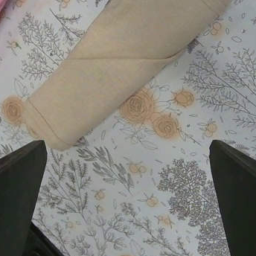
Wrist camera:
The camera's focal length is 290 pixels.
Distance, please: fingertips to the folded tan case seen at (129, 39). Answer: 187 millimeters.
